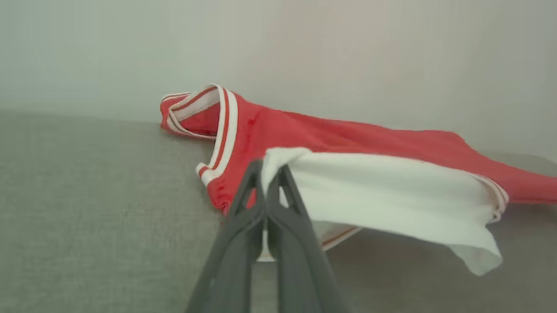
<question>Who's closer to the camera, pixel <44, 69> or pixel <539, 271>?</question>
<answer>Pixel <539, 271></answer>
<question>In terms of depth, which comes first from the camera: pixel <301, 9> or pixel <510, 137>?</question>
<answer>Pixel <301, 9></answer>
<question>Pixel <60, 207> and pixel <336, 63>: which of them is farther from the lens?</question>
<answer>Pixel <336, 63></answer>
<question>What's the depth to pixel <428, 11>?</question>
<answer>49.0 centimeters</answer>
